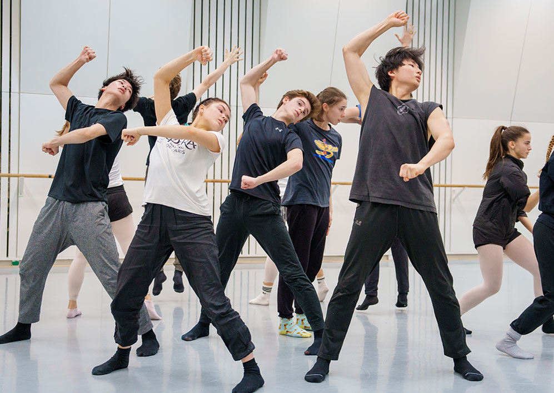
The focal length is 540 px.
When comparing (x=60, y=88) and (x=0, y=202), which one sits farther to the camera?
(x=0, y=202)

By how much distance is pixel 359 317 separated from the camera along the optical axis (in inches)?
148

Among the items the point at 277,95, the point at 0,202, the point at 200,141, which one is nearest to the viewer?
the point at 200,141

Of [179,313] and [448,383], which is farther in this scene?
[179,313]

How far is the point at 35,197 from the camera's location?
590cm

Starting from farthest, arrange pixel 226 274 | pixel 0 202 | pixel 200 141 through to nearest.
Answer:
1. pixel 0 202
2. pixel 226 274
3. pixel 200 141

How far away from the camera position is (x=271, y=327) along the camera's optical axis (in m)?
3.34

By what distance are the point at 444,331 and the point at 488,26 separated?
629 cm

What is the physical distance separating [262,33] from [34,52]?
2.66 m

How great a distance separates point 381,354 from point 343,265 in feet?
2.34

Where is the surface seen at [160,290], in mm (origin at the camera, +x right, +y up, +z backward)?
(-894, -724, -4129)

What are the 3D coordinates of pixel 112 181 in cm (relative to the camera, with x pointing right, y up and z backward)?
(-111, 10, -364)

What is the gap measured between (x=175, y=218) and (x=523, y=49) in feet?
23.1

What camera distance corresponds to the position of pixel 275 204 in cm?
277

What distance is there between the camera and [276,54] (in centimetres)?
296

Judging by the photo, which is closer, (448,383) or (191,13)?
(448,383)

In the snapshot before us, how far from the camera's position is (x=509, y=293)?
4828mm

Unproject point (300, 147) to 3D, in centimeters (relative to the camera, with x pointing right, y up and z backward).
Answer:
(12, 25, -275)

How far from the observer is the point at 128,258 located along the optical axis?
2242 millimetres

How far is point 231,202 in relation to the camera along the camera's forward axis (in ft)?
9.09

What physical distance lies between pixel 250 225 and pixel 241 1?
482cm

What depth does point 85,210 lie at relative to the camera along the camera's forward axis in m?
2.68

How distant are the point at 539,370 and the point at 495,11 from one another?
6197 millimetres
